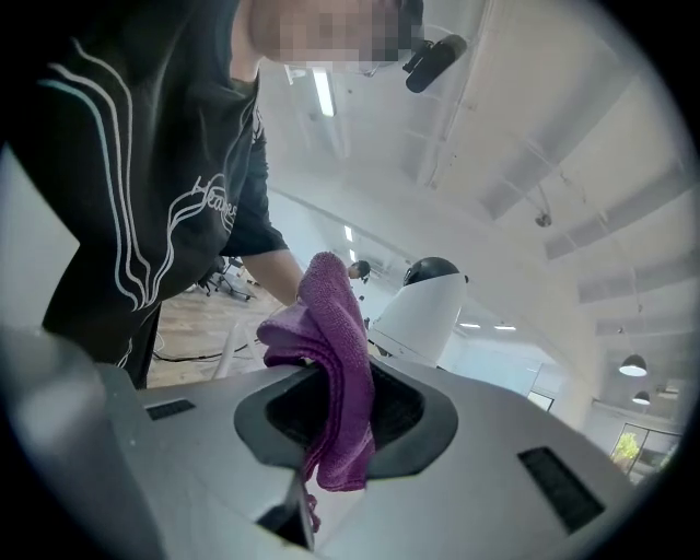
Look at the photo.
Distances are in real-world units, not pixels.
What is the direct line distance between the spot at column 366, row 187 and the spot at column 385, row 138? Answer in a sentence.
Measured in 3D, the distance from the spot at column 366, row 187 to the spot at column 385, row 138 is 0.93 m.
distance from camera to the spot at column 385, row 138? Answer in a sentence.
Along the camera's viewing axis, the spot at column 385, row 138 is 2.24 m out.
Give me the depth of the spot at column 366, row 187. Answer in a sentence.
From where the picture was taken, the spot at column 366, row 187 is about 2.87 m away.
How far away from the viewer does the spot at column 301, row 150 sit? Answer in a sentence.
The spot at column 301, row 150 appears at a camera distance of 3.15 m.
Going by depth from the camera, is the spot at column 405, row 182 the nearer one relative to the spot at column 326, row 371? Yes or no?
No
